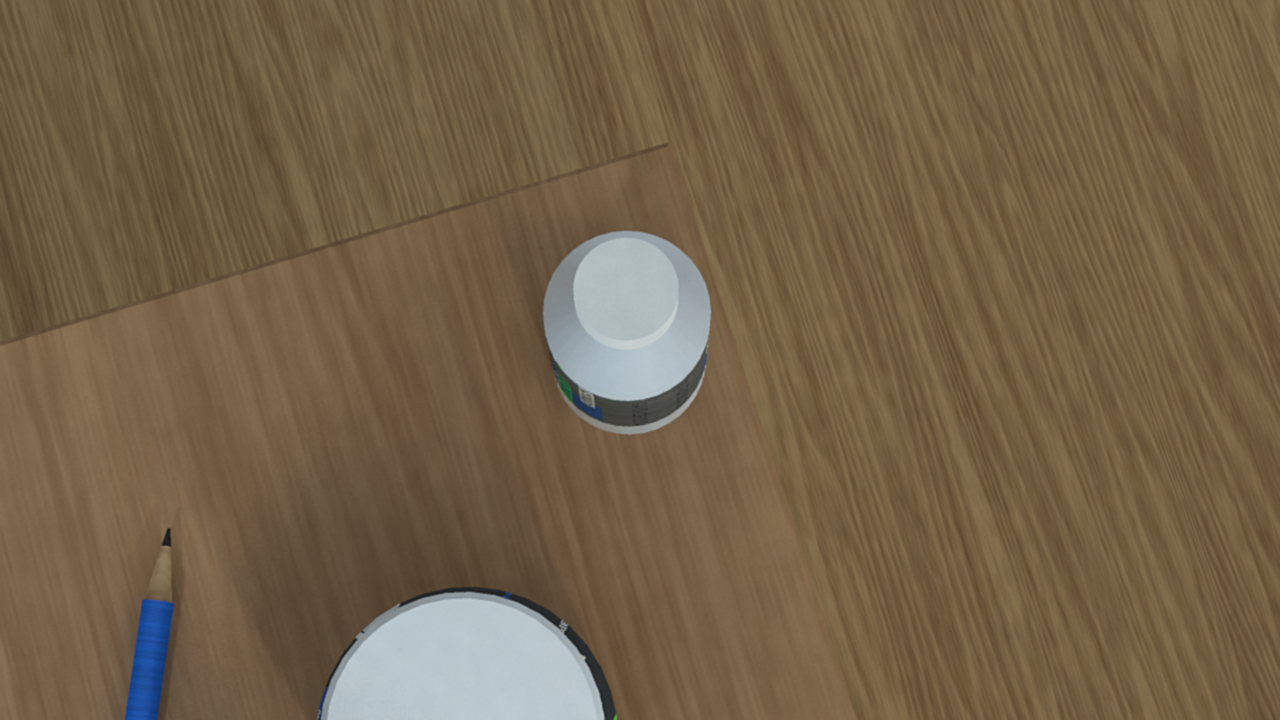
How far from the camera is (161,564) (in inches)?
31.43

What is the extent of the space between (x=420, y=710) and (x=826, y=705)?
15.3 cm

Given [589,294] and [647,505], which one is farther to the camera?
[647,505]

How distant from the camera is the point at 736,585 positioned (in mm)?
804

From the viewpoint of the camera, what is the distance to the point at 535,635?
705 millimetres

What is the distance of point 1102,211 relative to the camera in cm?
167.7

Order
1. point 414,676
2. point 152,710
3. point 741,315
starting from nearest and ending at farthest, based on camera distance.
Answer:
point 414,676, point 152,710, point 741,315

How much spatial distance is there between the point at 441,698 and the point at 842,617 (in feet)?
3.096

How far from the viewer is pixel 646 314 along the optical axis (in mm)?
718

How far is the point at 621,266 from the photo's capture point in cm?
72.0

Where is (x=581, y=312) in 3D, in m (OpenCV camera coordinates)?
(-0.017, -0.013, 0.718)

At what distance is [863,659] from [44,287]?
589 millimetres

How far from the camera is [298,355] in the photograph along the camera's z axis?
2.687 ft

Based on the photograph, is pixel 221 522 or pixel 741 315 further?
pixel 741 315

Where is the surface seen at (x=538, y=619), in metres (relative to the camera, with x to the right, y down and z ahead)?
(-0.028, 0.072, 0.707)

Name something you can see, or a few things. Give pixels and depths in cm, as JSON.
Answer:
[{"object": "bottle", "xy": [627, 331], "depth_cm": 71.7}]

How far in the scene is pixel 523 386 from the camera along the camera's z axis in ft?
2.679

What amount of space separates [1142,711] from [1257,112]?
0.407 m
